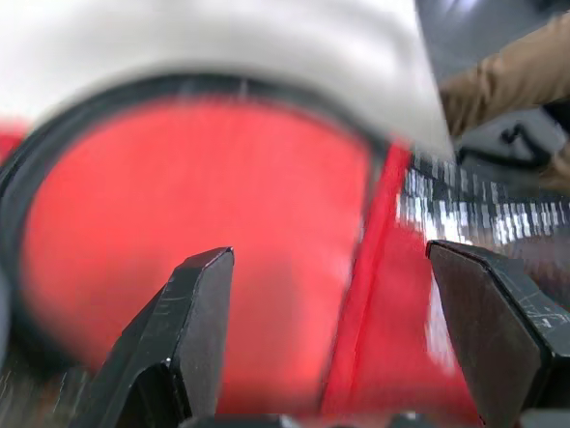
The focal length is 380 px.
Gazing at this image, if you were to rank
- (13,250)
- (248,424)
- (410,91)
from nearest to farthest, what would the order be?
(248,424)
(13,250)
(410,91)

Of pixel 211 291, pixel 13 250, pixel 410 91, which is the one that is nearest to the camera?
pixel 211 291

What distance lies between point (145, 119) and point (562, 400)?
20.1cm

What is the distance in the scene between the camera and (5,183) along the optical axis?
0.17 metres

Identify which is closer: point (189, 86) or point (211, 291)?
point (211, 291)

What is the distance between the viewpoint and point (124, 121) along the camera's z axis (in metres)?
0.20

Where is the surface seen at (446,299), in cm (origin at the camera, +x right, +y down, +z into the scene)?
(4.2, 2.2, 9.7)

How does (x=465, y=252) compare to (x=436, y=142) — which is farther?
(x=436, y=142)

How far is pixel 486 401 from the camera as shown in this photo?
0.244ft

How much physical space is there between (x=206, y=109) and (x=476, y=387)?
184 mm

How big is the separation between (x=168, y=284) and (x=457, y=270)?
66 mm

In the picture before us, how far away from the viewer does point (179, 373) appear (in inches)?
2.39

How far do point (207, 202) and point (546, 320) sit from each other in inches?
5.72

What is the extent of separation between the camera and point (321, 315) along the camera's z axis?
15.9 centimetres

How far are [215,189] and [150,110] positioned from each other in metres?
0.06

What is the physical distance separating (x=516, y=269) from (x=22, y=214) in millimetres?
180

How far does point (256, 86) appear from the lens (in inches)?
9.10

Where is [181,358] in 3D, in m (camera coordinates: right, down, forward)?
(-0.017, 0.023, 0.061)

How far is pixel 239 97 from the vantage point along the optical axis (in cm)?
22.3

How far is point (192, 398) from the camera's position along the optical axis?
6.5 cm

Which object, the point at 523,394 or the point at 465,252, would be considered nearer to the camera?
the point at 523,394

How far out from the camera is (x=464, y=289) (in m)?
0.09

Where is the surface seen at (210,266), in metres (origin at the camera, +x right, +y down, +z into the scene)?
(-0.016, 0.011, 0.083)
